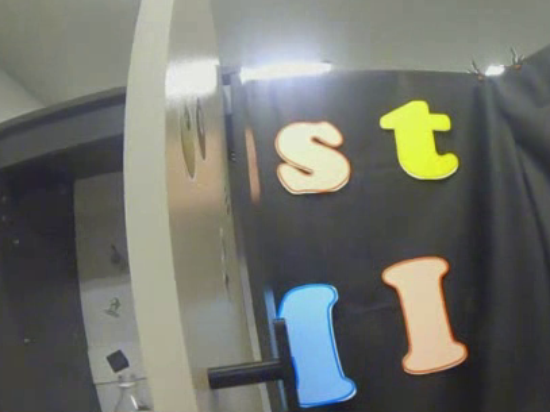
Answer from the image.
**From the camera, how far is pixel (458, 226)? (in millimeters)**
The depth is 1001 millimeters.

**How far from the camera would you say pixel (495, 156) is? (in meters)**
Roughly 1.055 meters from the viewpoint.

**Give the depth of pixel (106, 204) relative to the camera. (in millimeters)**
About 867 millimeters.

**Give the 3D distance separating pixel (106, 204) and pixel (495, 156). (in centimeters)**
About 95.5 centimeters.

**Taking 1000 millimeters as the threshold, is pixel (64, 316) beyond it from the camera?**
no

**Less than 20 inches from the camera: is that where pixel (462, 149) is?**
no

